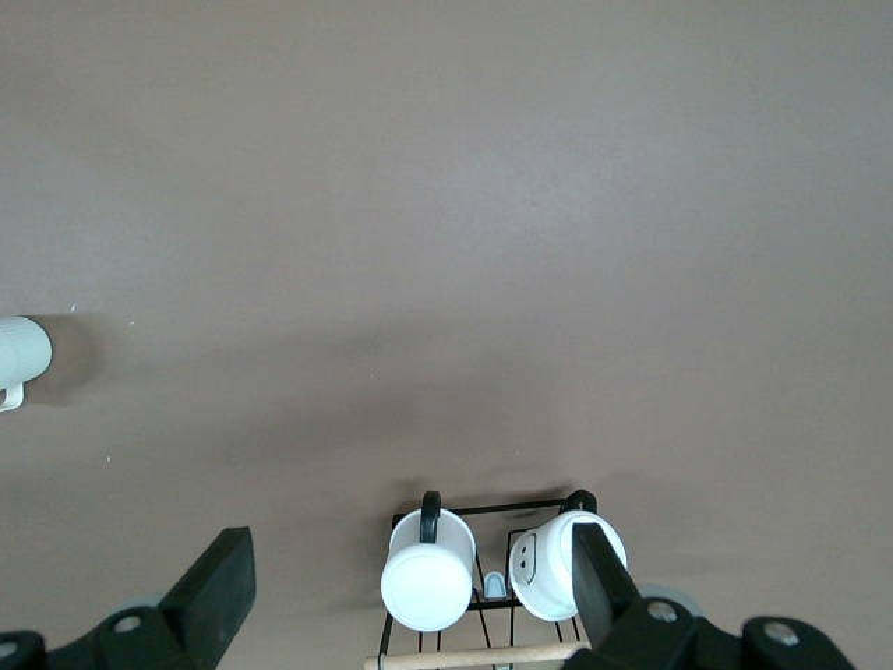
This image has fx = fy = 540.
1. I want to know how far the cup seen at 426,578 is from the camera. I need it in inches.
19.6 inches or so.
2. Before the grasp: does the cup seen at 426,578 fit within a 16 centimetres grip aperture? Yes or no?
yes
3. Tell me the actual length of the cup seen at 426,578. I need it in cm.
Estimated 11.4 centimetres.
